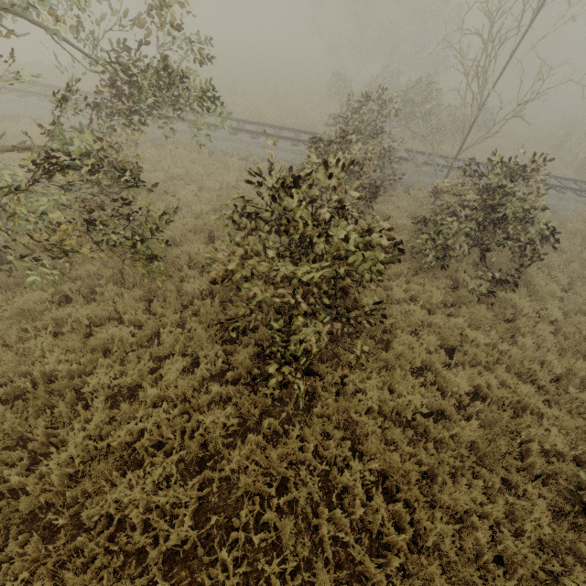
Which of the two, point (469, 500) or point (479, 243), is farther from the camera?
point (479, 243)

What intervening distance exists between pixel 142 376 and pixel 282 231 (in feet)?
11.9

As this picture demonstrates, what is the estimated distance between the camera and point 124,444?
4.48 metres

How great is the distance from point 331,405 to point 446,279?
5.66 m

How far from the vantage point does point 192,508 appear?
405 cm

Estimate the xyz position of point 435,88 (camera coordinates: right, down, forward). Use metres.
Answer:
(8.41, -12.08, 17.30)

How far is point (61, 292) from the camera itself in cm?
646

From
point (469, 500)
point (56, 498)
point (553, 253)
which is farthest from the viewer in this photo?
point (553, 253)

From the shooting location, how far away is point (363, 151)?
794 cm

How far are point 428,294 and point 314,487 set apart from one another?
5.45 m

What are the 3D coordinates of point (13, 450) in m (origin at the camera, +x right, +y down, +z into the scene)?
(-4.26, 2.39, 4.46)

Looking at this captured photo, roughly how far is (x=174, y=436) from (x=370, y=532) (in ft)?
11.1

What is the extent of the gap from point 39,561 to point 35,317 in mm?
4087

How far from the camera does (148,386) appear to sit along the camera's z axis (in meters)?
5.19

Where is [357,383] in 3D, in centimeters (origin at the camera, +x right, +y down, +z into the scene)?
(126, 176, 570)

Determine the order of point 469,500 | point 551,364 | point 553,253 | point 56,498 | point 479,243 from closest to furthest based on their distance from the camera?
point 56,498 → point 469,500 → point 551,364 → point 479,243 → point 553,253

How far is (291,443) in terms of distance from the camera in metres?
4.89

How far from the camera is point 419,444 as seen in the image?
5.17 meters

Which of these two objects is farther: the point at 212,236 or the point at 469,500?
the point at 212,236

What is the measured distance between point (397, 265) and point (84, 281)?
318 inches

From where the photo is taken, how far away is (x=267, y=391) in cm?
523
